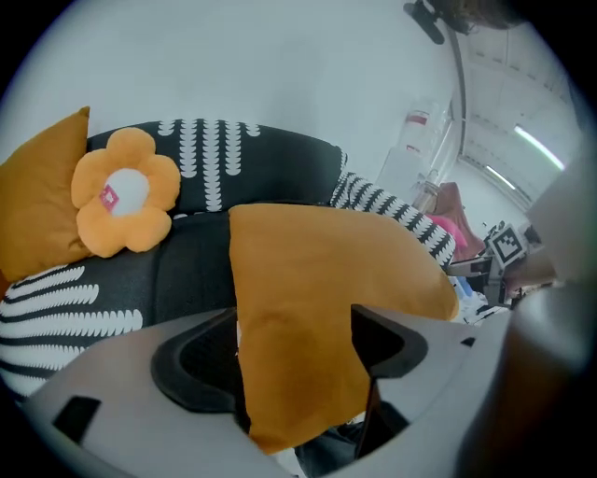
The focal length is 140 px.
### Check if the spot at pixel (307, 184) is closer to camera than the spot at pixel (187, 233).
no

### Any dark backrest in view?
yes

